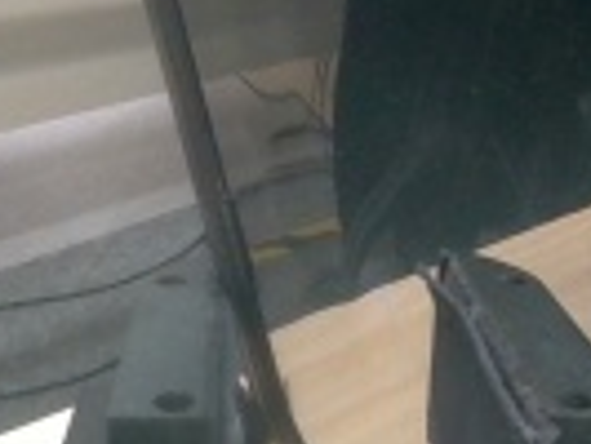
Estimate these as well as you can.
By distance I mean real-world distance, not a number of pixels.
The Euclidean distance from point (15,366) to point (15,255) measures 0.3 m.
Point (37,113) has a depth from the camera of 1.4 m.
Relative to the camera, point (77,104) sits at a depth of 1.5 m.
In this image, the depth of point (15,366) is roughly 1.3 m.
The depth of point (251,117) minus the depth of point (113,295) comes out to -1.4 m.
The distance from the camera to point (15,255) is 1.6 m.
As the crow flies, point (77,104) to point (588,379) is 1.4 m.
